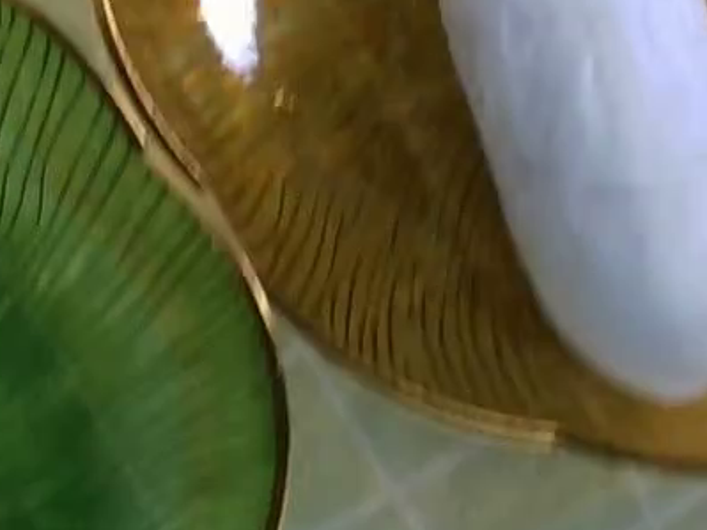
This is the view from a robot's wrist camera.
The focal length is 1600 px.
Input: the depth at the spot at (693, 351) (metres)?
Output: 0.333 m.
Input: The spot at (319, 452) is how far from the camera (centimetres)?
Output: 34.9 cm.
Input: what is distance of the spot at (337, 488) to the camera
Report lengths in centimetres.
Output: 34.8 cm.
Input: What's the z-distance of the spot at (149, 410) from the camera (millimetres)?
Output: 332 mm.
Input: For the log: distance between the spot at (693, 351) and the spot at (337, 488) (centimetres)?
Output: 8.2 cm.
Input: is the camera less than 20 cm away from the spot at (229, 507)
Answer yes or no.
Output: No.
